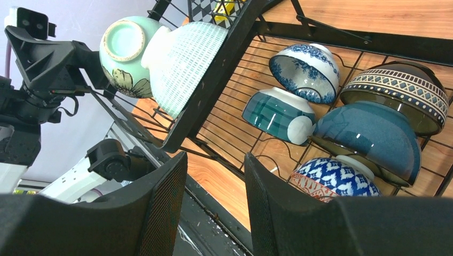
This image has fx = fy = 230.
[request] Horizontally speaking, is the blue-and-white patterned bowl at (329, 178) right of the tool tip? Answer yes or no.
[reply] Yes
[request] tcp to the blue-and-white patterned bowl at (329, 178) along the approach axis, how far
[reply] ~0.04 metres
